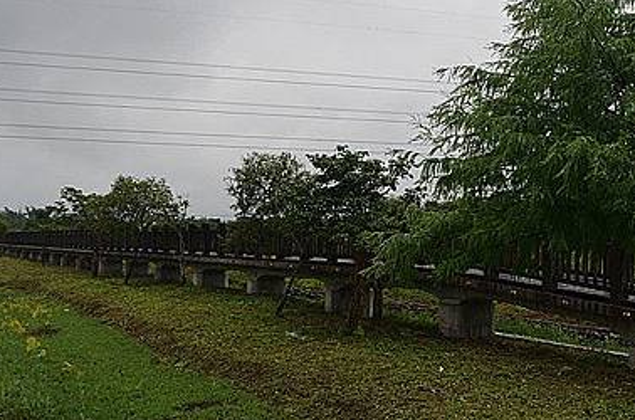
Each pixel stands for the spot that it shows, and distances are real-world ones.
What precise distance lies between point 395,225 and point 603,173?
4.66 meters

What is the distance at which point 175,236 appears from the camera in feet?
57.0

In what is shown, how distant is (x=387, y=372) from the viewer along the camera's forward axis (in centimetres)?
694

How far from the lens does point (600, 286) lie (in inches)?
275

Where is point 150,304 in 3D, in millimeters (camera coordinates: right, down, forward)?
(-2942, 1672, 12788)

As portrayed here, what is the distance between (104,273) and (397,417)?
17960 mm

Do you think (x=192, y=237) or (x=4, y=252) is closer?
(x=192, y=237)

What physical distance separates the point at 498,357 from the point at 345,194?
3.21 meters

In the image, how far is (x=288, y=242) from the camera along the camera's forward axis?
39.6ft

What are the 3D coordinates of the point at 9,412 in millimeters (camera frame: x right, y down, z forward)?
(-2256, 1482, 5286)

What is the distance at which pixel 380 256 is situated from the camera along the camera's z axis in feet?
12.6

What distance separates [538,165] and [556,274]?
4739 mm

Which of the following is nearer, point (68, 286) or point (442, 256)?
point (442, 256)

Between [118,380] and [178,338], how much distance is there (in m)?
2.48

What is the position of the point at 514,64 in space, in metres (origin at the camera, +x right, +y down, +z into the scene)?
(0.86, -0.63, 3.22)

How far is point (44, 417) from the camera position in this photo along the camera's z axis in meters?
5.18

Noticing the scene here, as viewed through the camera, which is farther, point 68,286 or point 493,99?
point 68,286

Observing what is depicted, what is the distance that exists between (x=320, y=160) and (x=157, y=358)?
346cm

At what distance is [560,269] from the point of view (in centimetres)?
716

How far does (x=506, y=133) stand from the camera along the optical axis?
9.74 feet

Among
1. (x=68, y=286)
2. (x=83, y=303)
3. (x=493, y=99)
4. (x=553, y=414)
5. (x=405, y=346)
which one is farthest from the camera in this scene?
(x=68, y=286)

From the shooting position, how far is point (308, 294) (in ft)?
45.9

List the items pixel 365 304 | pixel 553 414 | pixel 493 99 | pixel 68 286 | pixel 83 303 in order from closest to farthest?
1. pixel 493 99
2. pixel 553 414
3. pixel 365 304
4. pixel 83 303
5. pixel 68 286
